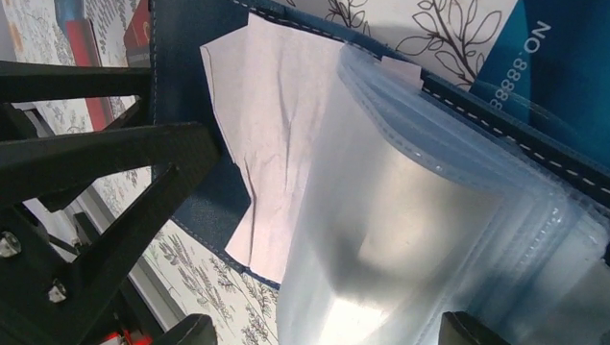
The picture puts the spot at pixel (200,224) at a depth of 6.5 inches.
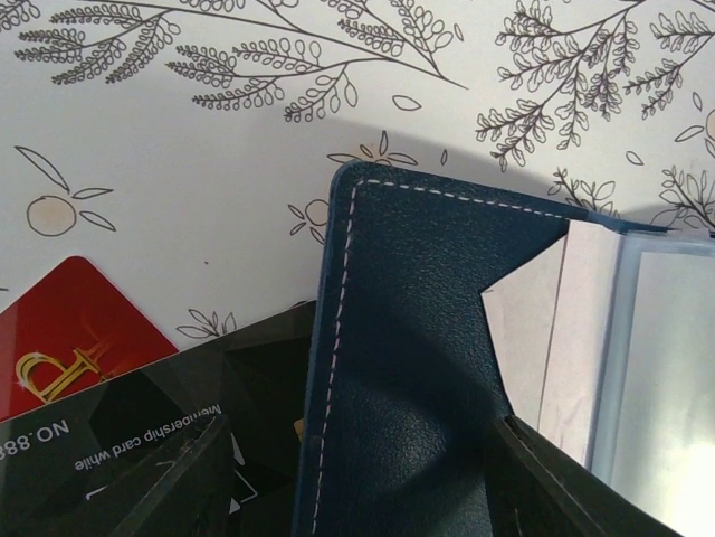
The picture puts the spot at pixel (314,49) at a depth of 3.9 inches.
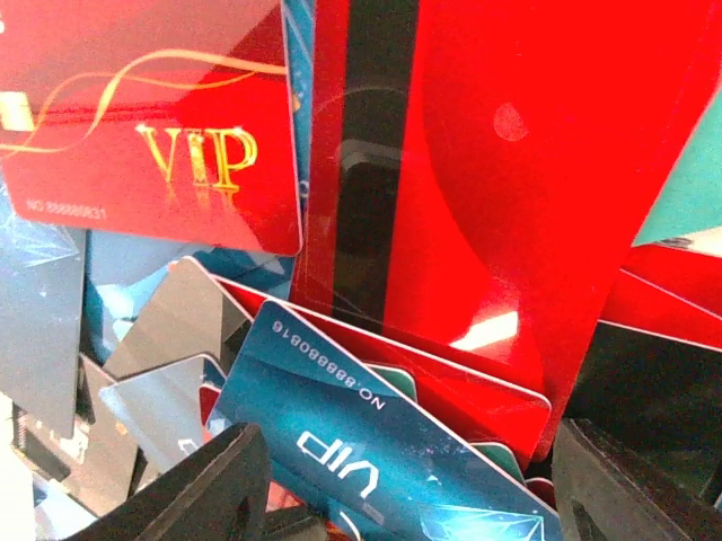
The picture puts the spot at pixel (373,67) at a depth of 3.1 inches.
